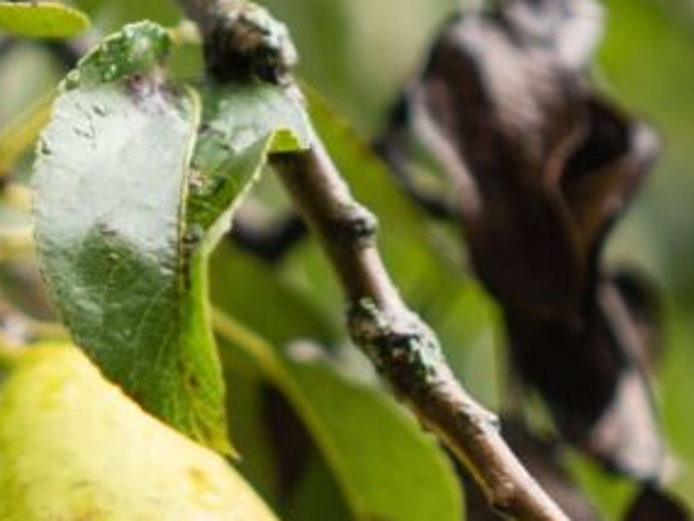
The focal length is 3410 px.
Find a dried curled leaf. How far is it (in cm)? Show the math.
Position in the image: (541, 200)
Edges: (488, 1), (619, 468)
Apparent size = √((619 - 488)² + (468 - 1)²) = 485 px
True size ≈ 6.3 cm
Distance from the camera = focal length × true size / apparent size = 3410 × 6.3 / 485 = 44.3 cm
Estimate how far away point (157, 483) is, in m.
0.38
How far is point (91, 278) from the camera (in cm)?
34.4
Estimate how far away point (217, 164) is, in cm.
35.5
